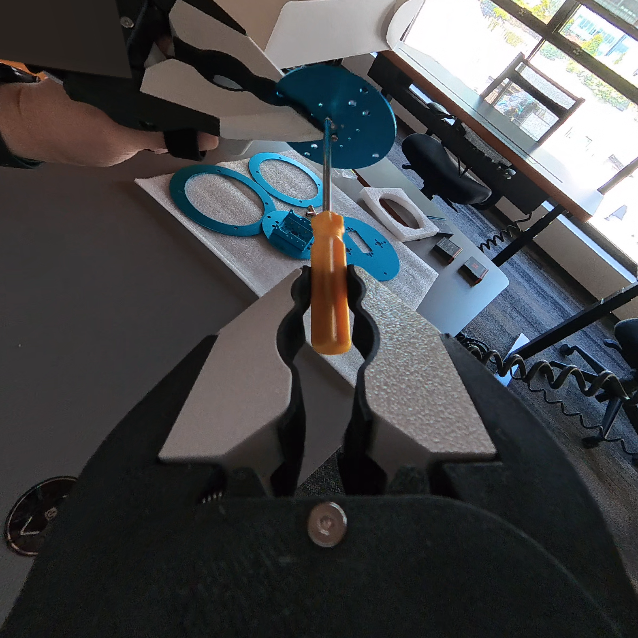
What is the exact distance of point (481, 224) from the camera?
2.668 metres

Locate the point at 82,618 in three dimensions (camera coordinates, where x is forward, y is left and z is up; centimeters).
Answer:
(4.6, 3.0, -3.8)

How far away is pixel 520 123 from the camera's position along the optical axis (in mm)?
1674

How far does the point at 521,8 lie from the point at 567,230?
6.216 ft

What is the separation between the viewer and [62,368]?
22.4 centimetres

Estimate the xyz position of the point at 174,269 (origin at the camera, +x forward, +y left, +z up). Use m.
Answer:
(0.301, 0.130, 0.047)

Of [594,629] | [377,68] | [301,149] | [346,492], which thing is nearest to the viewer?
[594,629]

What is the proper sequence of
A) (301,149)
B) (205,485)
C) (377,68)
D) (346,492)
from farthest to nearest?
(377,68), (346,492), (301,149), (205,485)

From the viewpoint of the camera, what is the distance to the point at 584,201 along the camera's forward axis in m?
1.118

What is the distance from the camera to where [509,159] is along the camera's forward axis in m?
1.098

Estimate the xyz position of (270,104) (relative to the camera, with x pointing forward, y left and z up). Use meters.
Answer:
(0.195, 0.029, 0.133)

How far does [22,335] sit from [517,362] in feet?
2.094

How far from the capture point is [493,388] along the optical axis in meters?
0.077

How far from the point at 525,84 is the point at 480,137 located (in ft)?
2.616

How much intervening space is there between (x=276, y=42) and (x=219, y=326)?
388mm

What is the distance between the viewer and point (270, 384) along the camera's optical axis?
81 mm

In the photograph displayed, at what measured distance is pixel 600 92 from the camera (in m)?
2.374

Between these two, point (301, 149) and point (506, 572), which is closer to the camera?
point (506, 572)

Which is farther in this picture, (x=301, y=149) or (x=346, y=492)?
(x=346, y=492)

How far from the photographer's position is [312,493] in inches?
13.46

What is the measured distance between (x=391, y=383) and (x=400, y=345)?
0.045ft

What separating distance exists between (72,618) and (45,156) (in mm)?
280

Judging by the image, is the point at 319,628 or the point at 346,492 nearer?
the point at 319,628
